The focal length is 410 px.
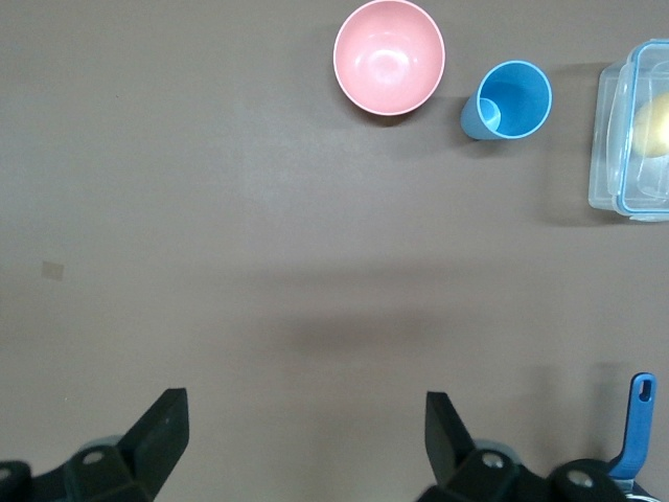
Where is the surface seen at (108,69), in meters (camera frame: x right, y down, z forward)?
(-0.308, -0.247, 0.540)

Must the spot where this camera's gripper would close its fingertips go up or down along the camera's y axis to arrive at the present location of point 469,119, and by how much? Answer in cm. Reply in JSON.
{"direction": "up", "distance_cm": 22.5}

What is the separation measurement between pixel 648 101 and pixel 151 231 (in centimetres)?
67.9

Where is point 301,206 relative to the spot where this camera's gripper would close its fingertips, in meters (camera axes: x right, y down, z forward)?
(-0.039, -0.124, 0.399)

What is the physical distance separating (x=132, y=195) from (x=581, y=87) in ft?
2.085

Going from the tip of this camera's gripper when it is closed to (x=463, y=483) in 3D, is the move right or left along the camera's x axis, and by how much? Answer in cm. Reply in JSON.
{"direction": "right", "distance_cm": 4.1}

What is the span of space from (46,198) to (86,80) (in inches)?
6.78

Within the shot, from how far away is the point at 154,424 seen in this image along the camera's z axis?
0.406 feet

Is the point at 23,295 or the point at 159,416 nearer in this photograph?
the point at 159,416

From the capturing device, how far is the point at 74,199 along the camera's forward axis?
56.1 centimetres

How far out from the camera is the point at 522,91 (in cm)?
48.4

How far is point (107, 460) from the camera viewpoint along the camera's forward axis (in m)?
0.105

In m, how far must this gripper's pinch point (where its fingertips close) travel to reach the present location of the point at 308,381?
0.451

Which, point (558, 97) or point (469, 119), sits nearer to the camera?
point (469, 119)

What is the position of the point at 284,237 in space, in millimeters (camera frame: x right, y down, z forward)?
(-73, -21, 568)

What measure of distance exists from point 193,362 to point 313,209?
284 mm

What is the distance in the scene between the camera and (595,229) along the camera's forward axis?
56.9 cm

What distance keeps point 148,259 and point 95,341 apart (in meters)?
0.148

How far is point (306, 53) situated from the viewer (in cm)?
53.8

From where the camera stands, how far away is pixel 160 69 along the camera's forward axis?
1.771 ft

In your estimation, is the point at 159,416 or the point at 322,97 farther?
the point at 322,97

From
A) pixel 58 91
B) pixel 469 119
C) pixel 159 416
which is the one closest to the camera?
pixel 159 416

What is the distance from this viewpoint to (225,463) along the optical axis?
612mm

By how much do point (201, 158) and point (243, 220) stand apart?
101mm

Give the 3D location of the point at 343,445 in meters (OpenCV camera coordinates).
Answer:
(0.009, 0.290, 0.608)

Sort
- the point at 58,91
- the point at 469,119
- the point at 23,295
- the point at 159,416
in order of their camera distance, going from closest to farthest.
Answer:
the point at 159,416, the point at 469,119, the point at 58,91, the point at 23,295

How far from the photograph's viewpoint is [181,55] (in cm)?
53.8
